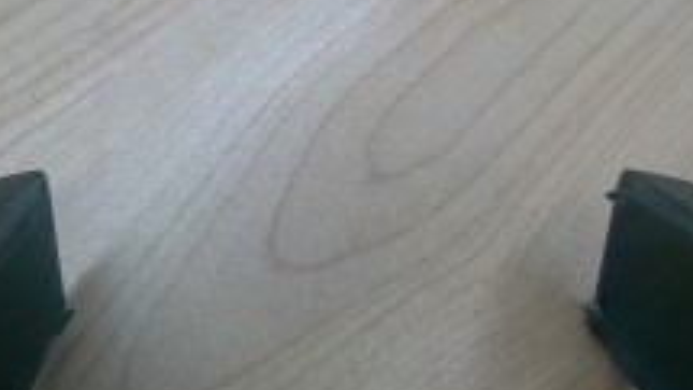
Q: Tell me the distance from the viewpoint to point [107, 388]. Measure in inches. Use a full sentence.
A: The distance from the camera to point [107, 388] is 3.7 in.
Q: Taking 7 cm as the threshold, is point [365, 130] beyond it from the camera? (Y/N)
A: Y.
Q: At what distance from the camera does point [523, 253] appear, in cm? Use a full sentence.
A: The distance from the camera to point [523, 253] is 10.9 cm.
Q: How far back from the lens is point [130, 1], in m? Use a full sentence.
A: The distance from the camera to point [130, 1] is 0.127 m.
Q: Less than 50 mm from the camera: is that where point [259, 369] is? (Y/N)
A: N.
